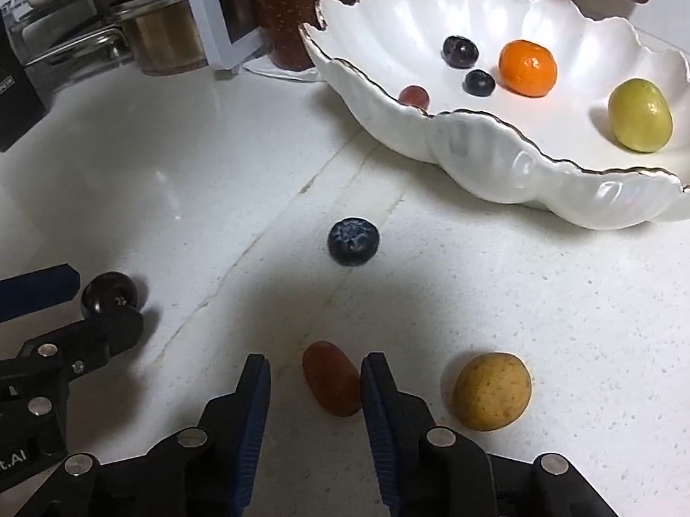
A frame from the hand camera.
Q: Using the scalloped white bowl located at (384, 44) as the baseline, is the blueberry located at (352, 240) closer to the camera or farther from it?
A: Closer
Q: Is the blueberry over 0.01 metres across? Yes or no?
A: Yes
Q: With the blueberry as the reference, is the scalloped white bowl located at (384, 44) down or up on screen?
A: Up
